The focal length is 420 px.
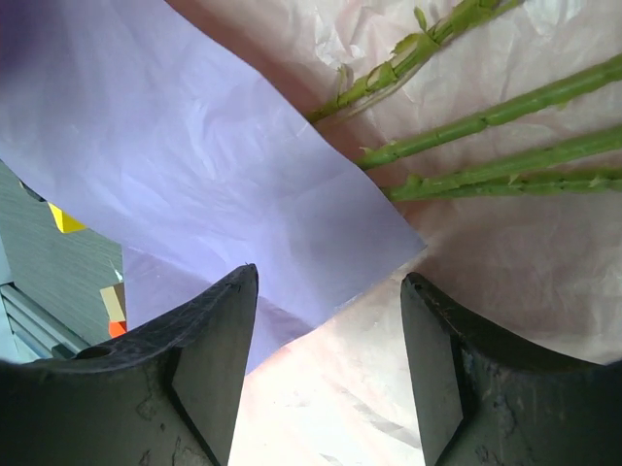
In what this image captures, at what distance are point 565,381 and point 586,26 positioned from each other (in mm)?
94

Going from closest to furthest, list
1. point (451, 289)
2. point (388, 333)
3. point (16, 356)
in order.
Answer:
point (451, 289) → point (388, 333) → point (16, 356)

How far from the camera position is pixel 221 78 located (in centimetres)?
15.1

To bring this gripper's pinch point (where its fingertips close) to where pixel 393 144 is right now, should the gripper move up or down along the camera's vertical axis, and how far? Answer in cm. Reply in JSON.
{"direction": "up", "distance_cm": 4.6}

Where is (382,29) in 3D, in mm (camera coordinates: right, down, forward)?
(23, -65, 133)

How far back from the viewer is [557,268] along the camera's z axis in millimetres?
112

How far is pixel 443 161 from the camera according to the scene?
129 mm

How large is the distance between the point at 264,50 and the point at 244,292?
93mm

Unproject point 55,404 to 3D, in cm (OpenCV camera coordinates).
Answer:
(-2.9, 2.0, 4.9)

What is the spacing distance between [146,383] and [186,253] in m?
0.150

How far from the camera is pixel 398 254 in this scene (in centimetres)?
14.1

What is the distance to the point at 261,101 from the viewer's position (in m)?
0.148

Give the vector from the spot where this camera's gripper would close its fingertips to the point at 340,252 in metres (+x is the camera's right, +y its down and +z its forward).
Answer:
(0.005, -0.010, 0.005)

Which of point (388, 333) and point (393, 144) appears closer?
point (393, 144)

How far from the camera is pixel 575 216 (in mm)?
107

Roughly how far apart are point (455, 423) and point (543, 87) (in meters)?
0.085

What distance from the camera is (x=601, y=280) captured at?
10.5cm

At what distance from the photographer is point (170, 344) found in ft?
0.277

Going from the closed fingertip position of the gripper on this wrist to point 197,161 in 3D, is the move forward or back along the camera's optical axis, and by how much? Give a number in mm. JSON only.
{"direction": "forward", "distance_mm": 20}

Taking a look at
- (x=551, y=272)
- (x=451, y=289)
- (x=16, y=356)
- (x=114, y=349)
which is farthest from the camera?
(x=16, y=356)

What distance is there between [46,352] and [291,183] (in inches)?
21.01

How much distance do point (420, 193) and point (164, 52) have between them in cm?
10.6

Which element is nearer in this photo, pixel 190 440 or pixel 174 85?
pixel 190 440

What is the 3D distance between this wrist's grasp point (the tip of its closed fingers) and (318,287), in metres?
0.016

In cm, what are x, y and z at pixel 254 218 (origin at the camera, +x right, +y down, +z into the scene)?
(-2.3, -0.6, 17.3)

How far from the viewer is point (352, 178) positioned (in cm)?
14.3

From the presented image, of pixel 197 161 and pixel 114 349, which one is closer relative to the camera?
pixel 114 349
